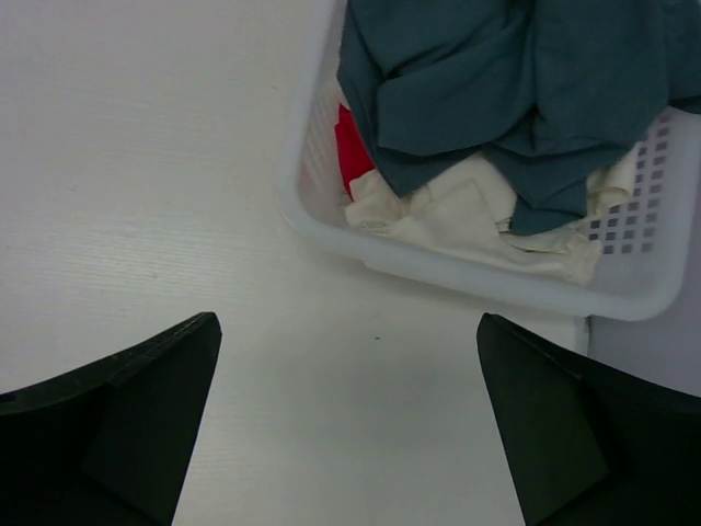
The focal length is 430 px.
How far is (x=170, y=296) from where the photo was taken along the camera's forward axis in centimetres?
32.2

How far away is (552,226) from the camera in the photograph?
317mm

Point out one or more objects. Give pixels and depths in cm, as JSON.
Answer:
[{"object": "white basket", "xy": [460, 269], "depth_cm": 25.2}, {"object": "white garment", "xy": [460, 214], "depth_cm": 30.7}, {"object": "slate-blue t-shirt", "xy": [515, 77], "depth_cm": 26.9}]

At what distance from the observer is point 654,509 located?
0.065 m

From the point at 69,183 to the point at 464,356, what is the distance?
33.5 cm

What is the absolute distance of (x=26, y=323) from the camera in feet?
0.996

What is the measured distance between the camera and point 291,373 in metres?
0.331

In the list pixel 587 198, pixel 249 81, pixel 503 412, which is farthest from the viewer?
pixel 249 81

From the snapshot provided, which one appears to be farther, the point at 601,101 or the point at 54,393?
the point at 601,101

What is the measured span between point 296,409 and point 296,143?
0.199 meters

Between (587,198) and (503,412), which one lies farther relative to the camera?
(587,198)

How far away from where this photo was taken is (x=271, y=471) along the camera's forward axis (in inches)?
12.63

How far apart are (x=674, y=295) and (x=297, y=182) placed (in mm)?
247

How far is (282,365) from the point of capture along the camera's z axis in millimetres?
330

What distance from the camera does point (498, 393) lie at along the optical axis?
127 millimetres

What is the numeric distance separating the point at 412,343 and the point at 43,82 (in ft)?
1.142

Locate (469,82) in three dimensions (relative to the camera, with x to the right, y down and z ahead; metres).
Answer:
(0.077, -0.112, 0.270)

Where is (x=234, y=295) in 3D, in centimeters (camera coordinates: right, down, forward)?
(-8.5, 2.6, 33.0)
